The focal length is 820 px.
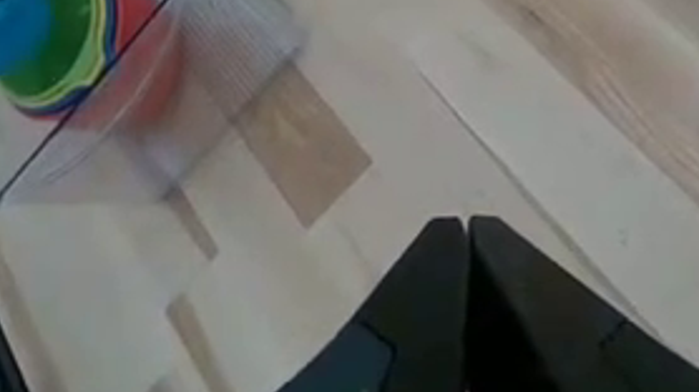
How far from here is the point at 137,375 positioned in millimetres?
429

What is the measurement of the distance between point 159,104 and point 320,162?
0.10 m

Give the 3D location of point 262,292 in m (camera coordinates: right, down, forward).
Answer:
(-0.041, 0.045, 0.398)

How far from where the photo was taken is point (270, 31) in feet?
1.37

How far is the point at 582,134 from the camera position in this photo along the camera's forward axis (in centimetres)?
33.0

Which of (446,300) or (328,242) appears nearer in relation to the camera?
(446,300)

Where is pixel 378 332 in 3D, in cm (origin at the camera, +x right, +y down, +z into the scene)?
(0.3, 1.2, 7.3)

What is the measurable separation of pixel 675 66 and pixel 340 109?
154 mm

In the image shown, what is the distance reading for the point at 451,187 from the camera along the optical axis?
0.36 m

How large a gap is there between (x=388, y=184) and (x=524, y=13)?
0.320 ft

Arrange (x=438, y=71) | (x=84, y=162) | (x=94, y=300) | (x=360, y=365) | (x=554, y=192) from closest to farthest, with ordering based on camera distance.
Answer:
(x=360, y=365) < (x=554, y=192) < (x=438, y=71) < (x=84, y=162) < (x=94, y=300)

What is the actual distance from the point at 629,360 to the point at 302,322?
322 mm

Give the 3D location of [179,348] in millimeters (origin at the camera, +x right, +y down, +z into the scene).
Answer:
(-83, 74, 418)

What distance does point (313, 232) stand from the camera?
38.9 centimetres

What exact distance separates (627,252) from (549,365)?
264 mm

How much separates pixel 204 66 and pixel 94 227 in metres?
0.11

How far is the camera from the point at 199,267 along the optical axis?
42.0 cm

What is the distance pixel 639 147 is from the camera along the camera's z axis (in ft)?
1.04

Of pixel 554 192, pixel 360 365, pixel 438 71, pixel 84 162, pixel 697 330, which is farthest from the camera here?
pixel 84 162

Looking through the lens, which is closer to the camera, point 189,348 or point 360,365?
point 360,365

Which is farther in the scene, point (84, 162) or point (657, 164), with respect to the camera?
point (84, 162)

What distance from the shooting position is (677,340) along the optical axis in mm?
302

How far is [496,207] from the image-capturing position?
1.131ft
